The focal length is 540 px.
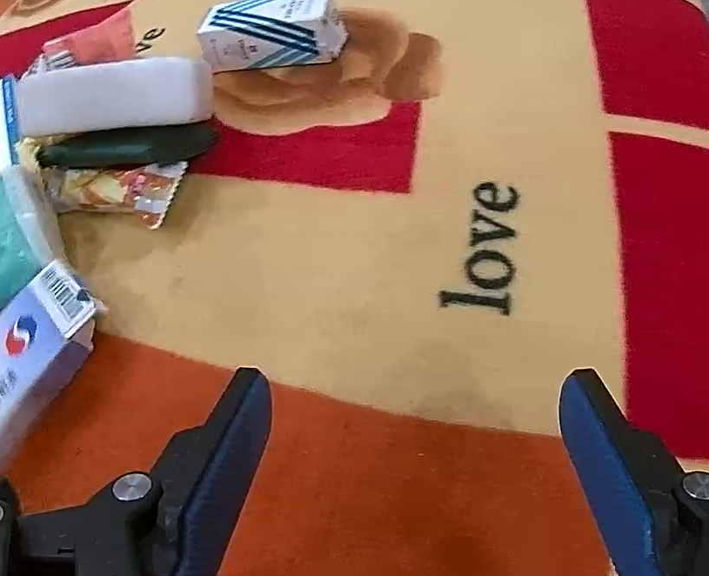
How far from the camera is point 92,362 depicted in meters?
0.157

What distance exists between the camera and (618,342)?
0.416 ft

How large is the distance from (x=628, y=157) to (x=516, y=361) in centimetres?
8.1

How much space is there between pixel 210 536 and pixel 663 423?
0.105 metres

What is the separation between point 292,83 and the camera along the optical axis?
20.4 centimetres

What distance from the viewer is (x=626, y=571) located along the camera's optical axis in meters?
0.069

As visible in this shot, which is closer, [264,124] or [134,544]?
[134,544]

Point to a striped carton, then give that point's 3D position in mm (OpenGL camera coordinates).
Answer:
(273, 30), at (-34, 102, -196)

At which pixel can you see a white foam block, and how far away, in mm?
[117, 96], 160 mm

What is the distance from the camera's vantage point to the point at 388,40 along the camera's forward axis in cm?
20.7

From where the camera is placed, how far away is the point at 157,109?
164 mm

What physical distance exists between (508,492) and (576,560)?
0.077 ft

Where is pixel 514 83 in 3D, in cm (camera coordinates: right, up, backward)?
(5.8, 7.5, -18.1)

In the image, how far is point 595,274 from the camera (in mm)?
138

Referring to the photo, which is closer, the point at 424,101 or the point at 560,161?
the point at 560,161

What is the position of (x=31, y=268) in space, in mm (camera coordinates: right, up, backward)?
(-108, 4, -157)

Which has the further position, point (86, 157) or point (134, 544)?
point (86, 157)

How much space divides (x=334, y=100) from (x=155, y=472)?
152 mm

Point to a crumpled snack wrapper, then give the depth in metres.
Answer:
(117, 187), 0.174 metres

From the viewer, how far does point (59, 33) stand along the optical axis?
0.291 meters
